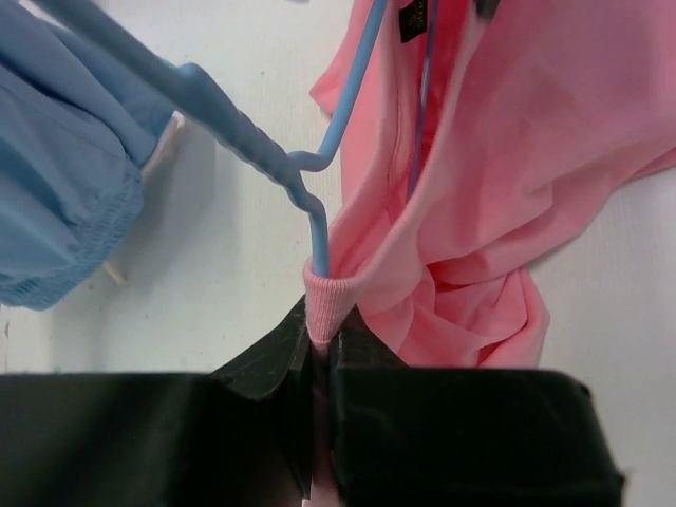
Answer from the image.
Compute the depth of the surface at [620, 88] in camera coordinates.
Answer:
19.0 centimeters
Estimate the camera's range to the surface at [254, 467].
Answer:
5.9 centimeters
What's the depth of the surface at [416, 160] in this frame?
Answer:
19.5 centimeters
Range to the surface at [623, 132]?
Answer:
19.2 centimeters
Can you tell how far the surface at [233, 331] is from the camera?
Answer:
32.9 centimeters
